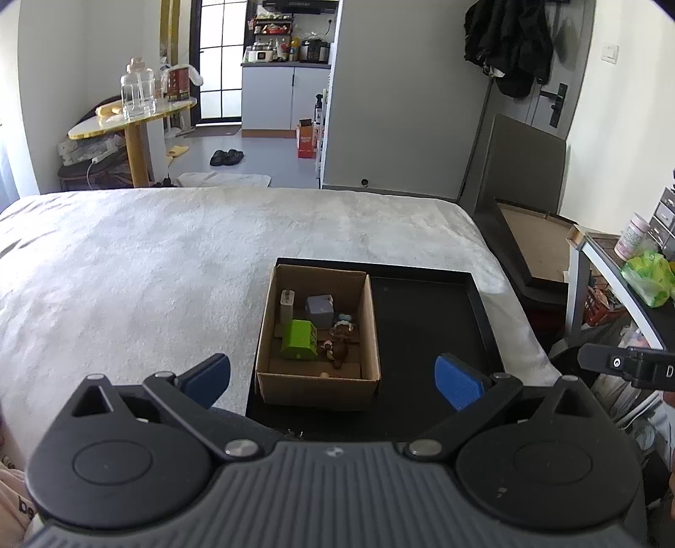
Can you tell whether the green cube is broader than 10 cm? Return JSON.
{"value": false}
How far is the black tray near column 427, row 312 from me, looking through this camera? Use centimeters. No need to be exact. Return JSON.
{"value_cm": 54}
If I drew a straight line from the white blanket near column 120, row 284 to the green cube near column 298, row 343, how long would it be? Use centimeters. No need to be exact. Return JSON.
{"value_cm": 40}
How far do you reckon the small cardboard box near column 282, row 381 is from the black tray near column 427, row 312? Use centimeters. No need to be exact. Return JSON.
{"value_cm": 31}
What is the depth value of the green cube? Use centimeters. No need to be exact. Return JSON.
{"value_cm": 41}
